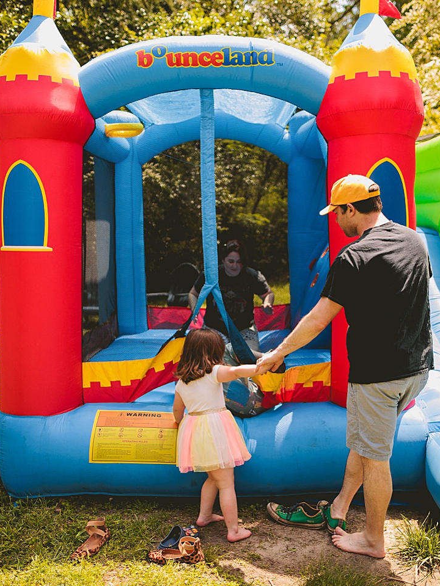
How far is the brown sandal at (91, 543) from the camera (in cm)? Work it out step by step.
Edge pixels: (102, 516), (80, 559)
Real span across the line of sight: about 23.5 cm
Span in the image = sqrt((102 - 80)^2 + (559 - 516)^2) = 48 px
Focal length: about 560 px
Depth = focal length * real span / span in the image = 560 * 23.5 / 48 = 274.2 cm
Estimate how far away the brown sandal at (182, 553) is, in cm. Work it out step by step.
Edge pixels: (148, 554), (203, 553)
Real span across the line of sight: about 25.2 cm
Span in the image = sqrt((203 - 148)^2 + (554 - 553)^2) = 55 px
Depth = focal length * real span / span in the image = 560 * 25.2 / 55 = 256.6 cm
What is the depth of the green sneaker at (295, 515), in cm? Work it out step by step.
Edge pixels: (266, 510), (322, 517)
Real span across the line of sight: about 29.4 cm
Span in the image = sqrt((322 - 266)^2 + (517 - 510)^2) = 56 px
Depth = focal length * real span / span in the image = 560 * 29.4 / 56 = 294.0 cm
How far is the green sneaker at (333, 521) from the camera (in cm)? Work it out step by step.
Edge pixels: (322, 500), (333, 534)
Real span across the line of sight: about 18.1 cm
Span in the image = sqrt((333 - 322)^2 + (534 - 500)^2) = 36 px
Depth = focal length * real span / span in the image = 560 * 18.1 / 36 = 281.6 cm
